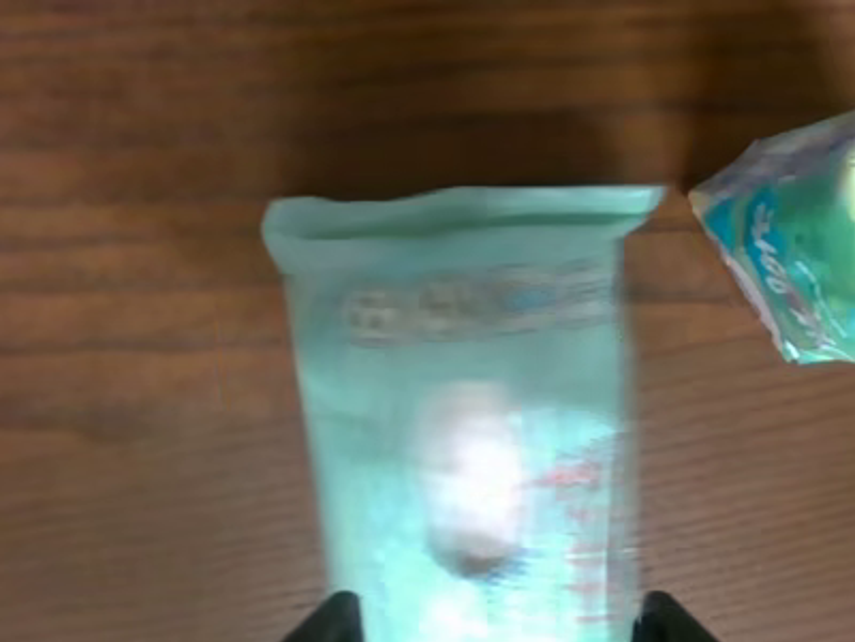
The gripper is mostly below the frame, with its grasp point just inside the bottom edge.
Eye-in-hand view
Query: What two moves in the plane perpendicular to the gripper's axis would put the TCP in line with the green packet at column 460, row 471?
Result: left 1 cm / down 2 cm
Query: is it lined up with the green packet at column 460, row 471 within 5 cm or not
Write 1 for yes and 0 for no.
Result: 1
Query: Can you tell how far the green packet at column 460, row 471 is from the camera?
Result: 17 cm
